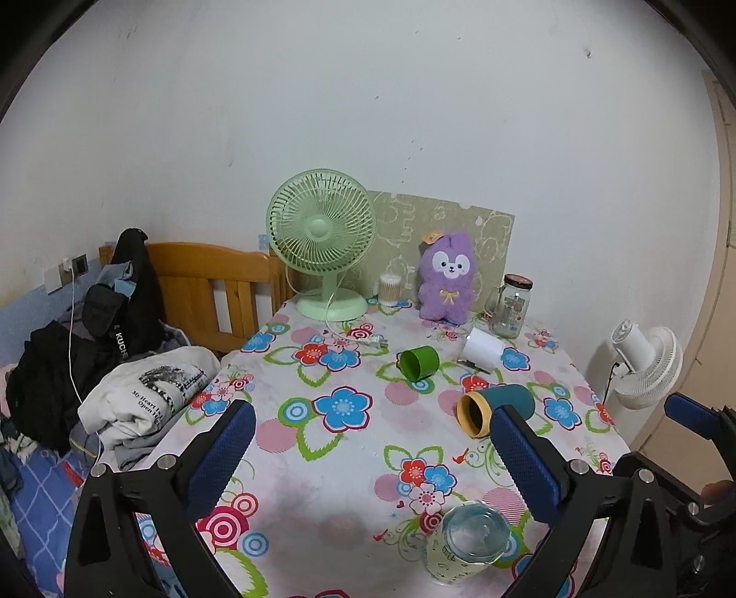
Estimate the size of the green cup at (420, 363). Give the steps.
Physical span ≈ 7.0 cm
Edge pixels: (399, 369), (439, 359)
Span in the image = √((439 - 399)² + (369 - 359)²) = 41 px
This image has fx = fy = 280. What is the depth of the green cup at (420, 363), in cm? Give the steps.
Distance from the camera = focal length × physical span / span in the image = 280 × 7.0 / 41 = 47.8 cm
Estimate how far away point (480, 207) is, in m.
0.640
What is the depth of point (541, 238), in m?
0.643
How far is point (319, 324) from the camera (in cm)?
61.0
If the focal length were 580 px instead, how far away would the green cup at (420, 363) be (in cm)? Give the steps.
Distance from the camera = focal length × physical span / span in the image = 580 × 7.0 / 41 = 99.0 cm
